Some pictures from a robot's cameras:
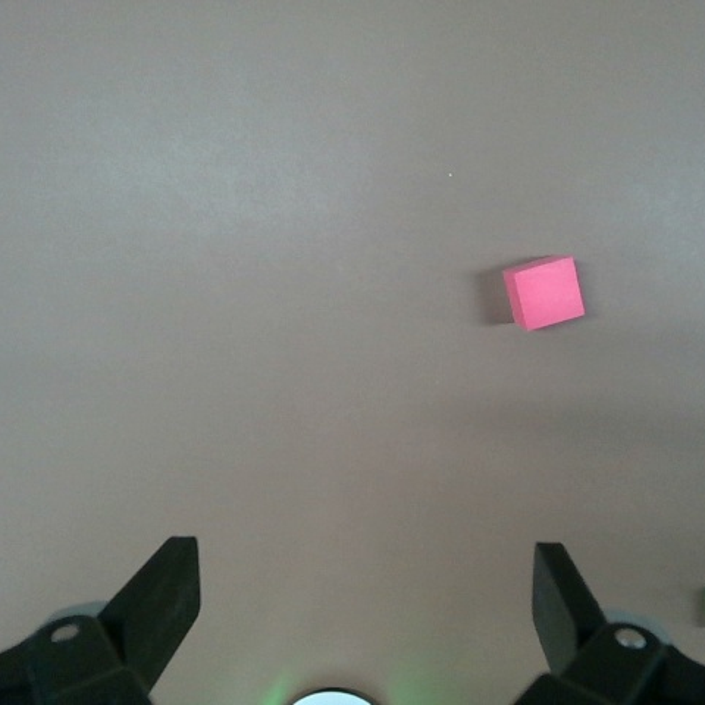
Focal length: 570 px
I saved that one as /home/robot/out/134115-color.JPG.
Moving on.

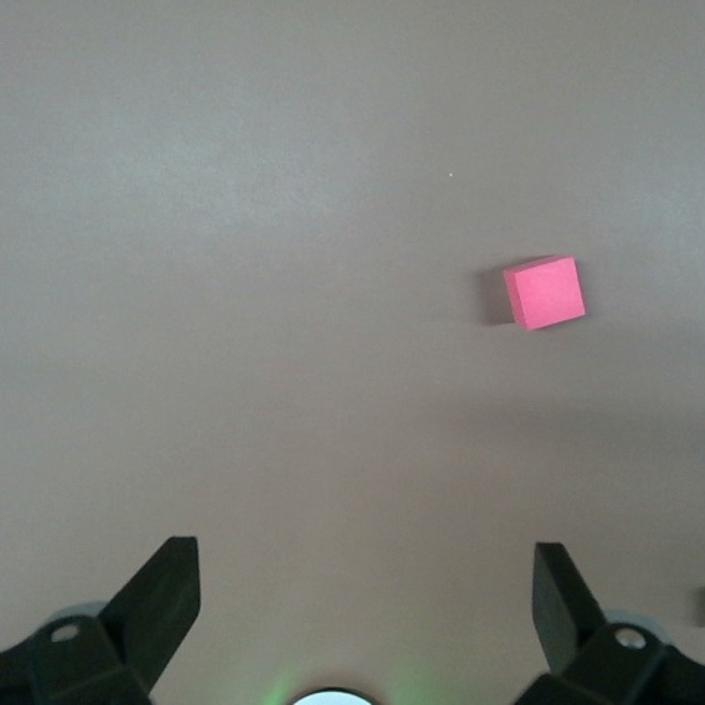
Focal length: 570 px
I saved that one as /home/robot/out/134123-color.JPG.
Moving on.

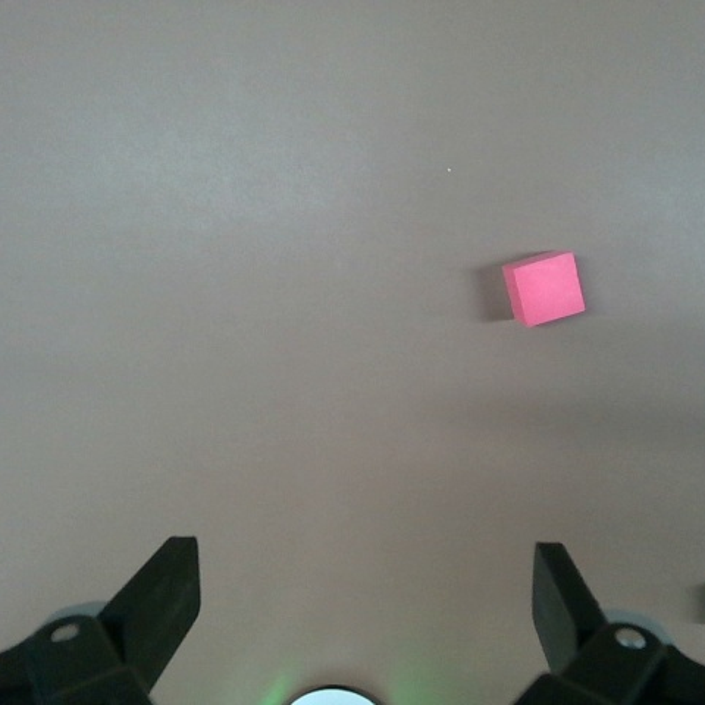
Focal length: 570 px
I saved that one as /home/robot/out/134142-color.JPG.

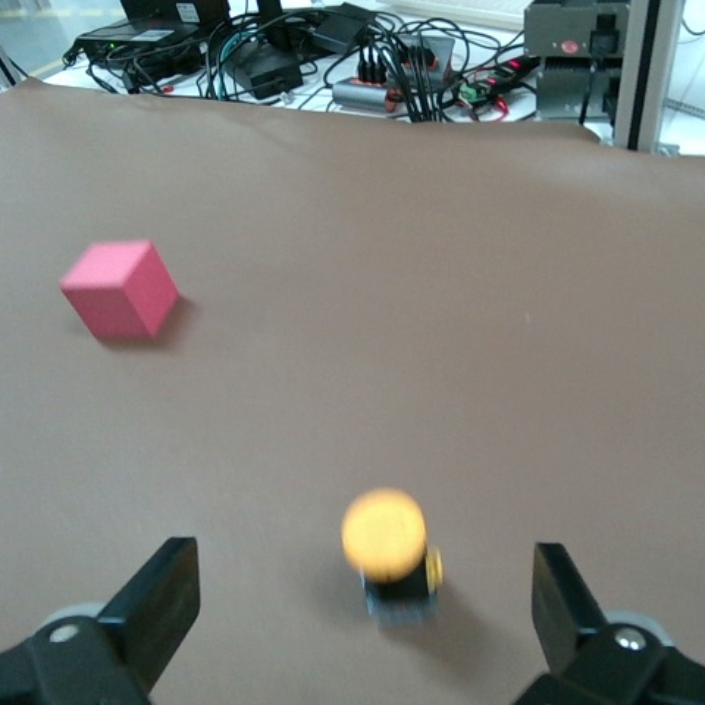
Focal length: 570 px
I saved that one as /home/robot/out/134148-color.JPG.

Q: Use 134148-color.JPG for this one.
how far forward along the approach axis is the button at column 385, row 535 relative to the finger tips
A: 8.4 cm
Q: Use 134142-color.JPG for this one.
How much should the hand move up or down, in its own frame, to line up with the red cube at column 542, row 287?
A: up 9.7 cm
